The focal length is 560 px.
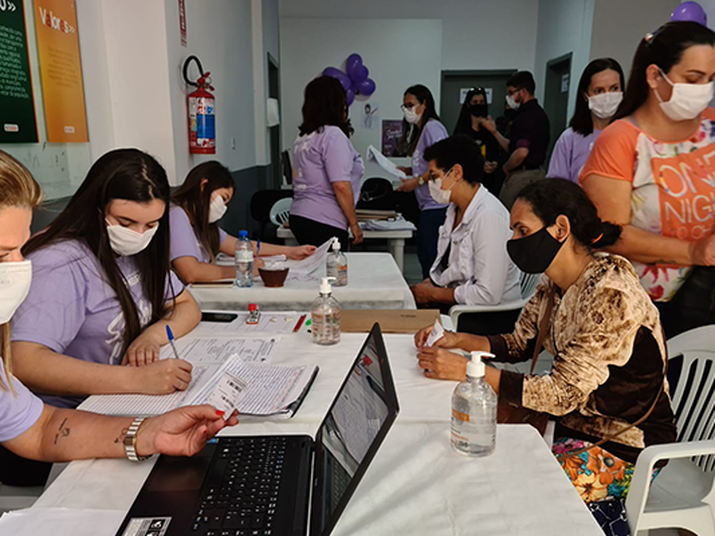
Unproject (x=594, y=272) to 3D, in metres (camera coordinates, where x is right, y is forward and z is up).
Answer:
(0.57, 1.36, -0.01)

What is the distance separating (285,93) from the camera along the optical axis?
292 inches

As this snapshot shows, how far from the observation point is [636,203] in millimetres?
1926

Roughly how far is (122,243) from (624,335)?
4.21 feet

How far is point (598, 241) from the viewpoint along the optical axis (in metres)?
1.46

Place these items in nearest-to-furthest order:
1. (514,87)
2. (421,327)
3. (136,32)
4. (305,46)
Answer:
1. (421,327)
2. (136,32)
3. (514,87)
4. (305,46)

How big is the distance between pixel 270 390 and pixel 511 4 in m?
7.57

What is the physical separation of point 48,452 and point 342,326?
918 millimetres

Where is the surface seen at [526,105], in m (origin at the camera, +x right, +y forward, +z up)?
(1.49, 4.99, 1.44)

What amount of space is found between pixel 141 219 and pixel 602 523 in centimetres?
134

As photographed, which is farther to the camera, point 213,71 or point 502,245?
point 213,71

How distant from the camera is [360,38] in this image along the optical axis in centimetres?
735

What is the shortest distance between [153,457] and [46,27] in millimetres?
1927

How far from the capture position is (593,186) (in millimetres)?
1940

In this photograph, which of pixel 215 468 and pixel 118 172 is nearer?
pixel 215 468

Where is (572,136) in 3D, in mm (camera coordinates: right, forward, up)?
(1238, 3262, 762)

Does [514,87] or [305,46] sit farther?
[305,46]

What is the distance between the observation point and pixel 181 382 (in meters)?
1.28

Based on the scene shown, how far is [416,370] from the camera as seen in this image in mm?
1434

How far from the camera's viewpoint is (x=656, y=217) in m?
1.90

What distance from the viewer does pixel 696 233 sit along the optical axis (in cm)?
190

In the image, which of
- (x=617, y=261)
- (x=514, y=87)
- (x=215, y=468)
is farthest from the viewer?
(x=514, y=87)

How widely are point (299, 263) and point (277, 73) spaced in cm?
533
